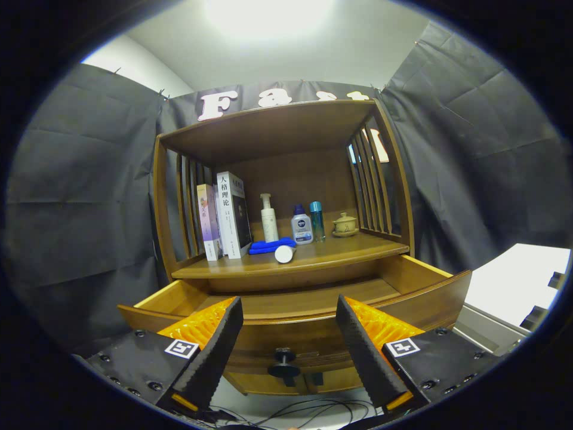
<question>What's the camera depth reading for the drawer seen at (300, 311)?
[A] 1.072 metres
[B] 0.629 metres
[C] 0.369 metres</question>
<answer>C</answer>
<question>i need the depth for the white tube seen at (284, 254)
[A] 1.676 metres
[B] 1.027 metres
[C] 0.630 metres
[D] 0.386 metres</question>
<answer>D</answer>
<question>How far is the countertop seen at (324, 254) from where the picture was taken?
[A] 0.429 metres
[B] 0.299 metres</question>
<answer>A</answer>
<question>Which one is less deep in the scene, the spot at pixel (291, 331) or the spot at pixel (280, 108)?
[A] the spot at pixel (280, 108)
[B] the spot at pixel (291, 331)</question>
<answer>B</answer>
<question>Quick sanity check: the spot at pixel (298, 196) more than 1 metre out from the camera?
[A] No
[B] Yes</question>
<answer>A</answer>
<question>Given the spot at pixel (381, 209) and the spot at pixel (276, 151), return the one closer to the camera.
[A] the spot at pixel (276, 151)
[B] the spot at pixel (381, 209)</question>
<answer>B</answer>
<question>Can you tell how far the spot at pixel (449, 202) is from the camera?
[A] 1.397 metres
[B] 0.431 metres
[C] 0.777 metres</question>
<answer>C</answer>
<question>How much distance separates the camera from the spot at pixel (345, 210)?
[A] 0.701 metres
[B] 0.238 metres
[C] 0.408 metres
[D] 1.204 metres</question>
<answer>A</answer>
